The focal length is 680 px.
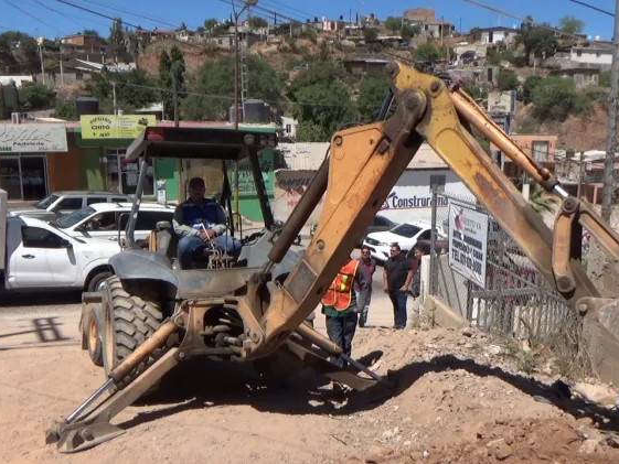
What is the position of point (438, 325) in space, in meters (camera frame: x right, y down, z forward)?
(1.89, 1.37, 9.93)

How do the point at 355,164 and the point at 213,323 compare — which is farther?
the point at 213,323

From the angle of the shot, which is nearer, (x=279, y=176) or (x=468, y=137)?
(x=468, y=137)

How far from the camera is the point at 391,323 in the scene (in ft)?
41.3

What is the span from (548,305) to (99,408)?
4671mm

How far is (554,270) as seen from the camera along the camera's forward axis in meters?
3.90

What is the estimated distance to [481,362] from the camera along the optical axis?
6750 mm

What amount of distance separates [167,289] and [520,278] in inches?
156

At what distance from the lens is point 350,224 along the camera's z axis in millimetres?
5109

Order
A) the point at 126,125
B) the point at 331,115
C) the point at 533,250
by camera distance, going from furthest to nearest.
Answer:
the point at 331,115, the point at 126,125, the point at 533,250

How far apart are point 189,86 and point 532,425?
2566 inches

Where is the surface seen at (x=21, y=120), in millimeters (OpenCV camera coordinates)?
(-11316, -4385, 27346)

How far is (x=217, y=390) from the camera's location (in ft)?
23.5

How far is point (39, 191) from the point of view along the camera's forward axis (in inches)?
1076

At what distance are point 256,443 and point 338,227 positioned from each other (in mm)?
1864

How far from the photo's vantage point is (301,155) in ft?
99.4

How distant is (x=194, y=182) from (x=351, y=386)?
2.66 meters

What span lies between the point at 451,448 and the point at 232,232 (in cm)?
360

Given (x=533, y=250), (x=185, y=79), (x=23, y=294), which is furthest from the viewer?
(x=185, y=79)

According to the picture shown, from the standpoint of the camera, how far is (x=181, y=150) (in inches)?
283

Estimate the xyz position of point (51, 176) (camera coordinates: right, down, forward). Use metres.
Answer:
(-10.11, -2.16, 27.20)

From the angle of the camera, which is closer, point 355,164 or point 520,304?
point 355,164

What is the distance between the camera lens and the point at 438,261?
10616 millimetres
